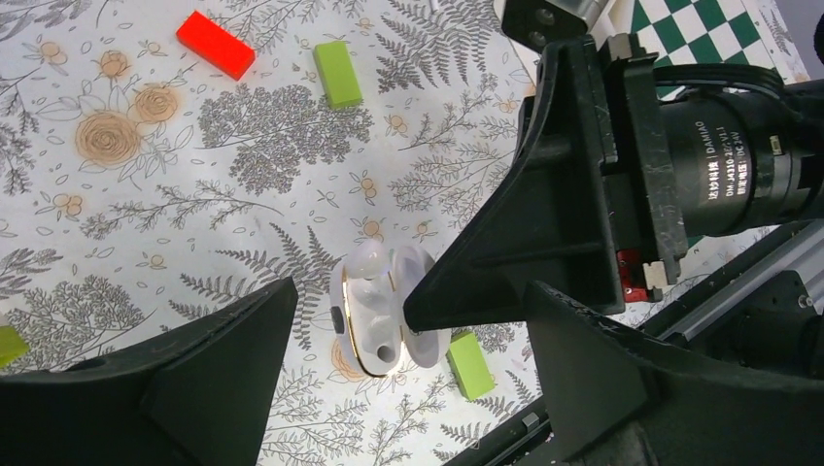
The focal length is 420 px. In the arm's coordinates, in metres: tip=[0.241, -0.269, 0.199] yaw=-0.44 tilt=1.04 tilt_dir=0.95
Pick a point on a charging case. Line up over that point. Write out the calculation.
Charging case: pixel (374, 311)
Going straight down, the gripper lands at: (388, 291)
Gap right in the picture ≈ -0.006 m
Gap up in the picture ≈ -0.008 m
Picture right, in the arm's axes = (cos(yaw), sin(yaw)) = (cos(-0.44), sin(-0.44)) = (0.905, -0.426)
Picture up, in the arm's axes = (-sin(yaw), cos(yaw)) = (0.426, 0.905)
Move = gap right × picture right + gap up × picture up = -0.006 × (0.905, -0.426) + (-0.008) × (0.426, 0.905) = (-0.009, -0.005) m
Target = tip + move = (0.241, -0.269) + (-0.009, -0.005) = (0.232, -0.274) m
Distance to move = √((-0.009)² + (-0.005)²) = 0.010 m
Lined up already (within 0.02 m)? 0.010 < 0.02, so yes
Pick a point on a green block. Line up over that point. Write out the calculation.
Green block: pixel (336, 73)
Going straight down, the gripper lands at: (388, 291)
Gap right in the picture ≈ -0.010 m
Gap up in the picture ≈ 0.174 m
Picture right, in the arm's axes = (cos(yaw), sin(yaw)) = (cos(-0.44), sin(-0.44)) = (0.905, -0.426)
Picture up, in the arm's axes = (-sin(yaw), cos(yaw)) = (0.426, 0.905)
Move = gap right × picture right + gap up × picture up = -0.010 × (0.905, -0.426) + 0.174 × (0.426, 0.905) = (0.065, 0.162) m
Target = tip + move = (0.241, -0.269) + (0.065, 0.162) = (0.306, -0.107) m
Distance to move = √(0.065² + 0.162²) = 0.175 m
Lined up already (within 0.02 m)? 0.175 ≥ 0.02, so no
